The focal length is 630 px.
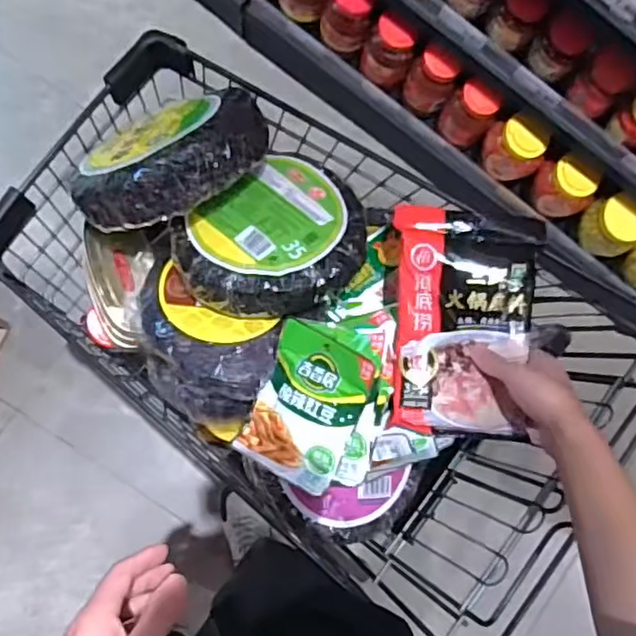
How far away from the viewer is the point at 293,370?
62.1 cm

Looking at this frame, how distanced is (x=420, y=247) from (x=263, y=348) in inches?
7.42

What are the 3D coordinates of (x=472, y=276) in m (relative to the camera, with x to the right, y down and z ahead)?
(0.154, -0.038, 0.640)

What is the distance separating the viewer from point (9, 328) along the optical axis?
128.0 cm

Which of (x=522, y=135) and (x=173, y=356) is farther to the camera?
(x=522, y=135)

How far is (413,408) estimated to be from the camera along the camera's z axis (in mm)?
616

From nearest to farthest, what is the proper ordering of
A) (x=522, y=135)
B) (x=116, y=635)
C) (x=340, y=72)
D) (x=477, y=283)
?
1. (x=116, y=635)
2. (x=477, y=283)
3. (x=522, y=135)
4. (x=340, y=72)

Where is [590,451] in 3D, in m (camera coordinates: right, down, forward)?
(0.223, 0.110, 0.505)

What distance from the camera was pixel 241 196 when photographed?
67.3cm

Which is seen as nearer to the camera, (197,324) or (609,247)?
(197,324)

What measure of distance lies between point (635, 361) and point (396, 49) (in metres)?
0.823

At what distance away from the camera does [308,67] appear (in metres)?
1.392

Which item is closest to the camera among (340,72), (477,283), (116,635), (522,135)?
(116,635)

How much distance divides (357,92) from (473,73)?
0.856 feet

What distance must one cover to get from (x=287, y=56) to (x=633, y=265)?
0.819 m

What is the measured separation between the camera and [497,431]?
63.4 centimetres

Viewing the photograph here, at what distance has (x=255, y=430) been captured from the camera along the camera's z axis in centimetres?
64.9

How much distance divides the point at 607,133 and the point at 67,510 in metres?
1.236

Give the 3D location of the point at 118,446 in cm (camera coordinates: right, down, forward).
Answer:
(-41.9, 27.2, 128.7)

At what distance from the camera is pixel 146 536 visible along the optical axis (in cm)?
125.8

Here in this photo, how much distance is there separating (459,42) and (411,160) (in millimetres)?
288

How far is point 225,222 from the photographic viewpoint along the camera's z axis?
0.654 meters

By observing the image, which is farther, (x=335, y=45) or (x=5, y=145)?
(x=5, y=145)
